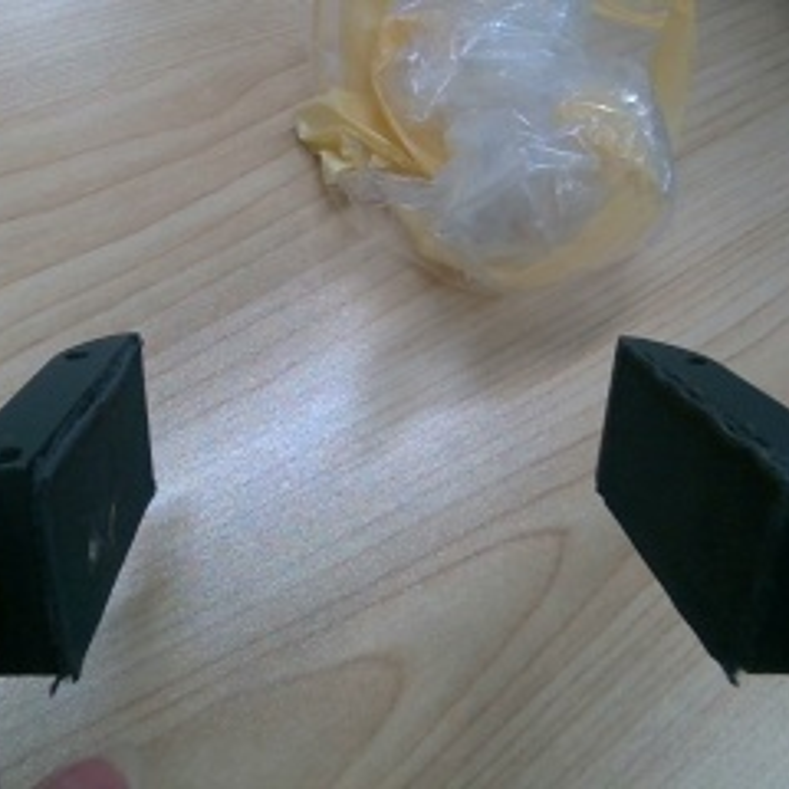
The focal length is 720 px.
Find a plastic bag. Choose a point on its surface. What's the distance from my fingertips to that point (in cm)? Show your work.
Where the fingertips would meet: pixel (363, 363), depth ≈ 10.8 cm
Plastic bag: pixel (484, 123), depth ≈ 14.1 cm
Ahead = object depth − fingertip depth = 14.1 − 10.8 = 3.3 cm
Right of the fingertips ≈ 2.6 cm
Down from the fingertips ≈ -4.9 cm
Straight-line distance = √(ahead² + right² + down²) = √(3.3² + 2.6² + (-4.9)²) = 6.5 cm
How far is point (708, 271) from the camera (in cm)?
16.7
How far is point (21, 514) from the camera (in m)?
0.069
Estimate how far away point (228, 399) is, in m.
0.137
